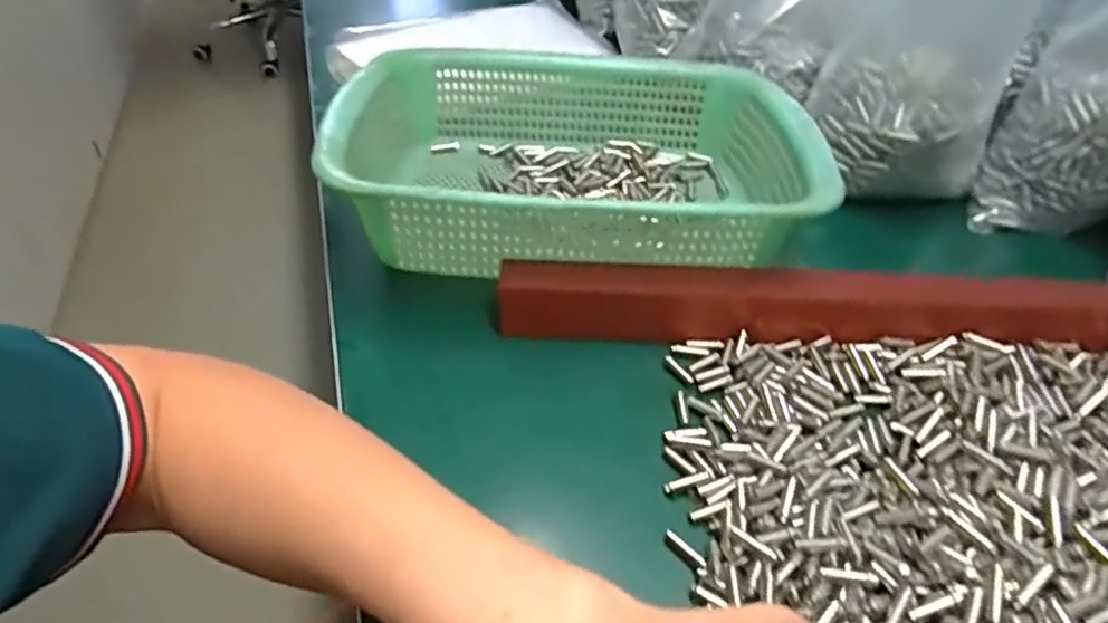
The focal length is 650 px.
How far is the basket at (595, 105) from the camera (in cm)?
43.5
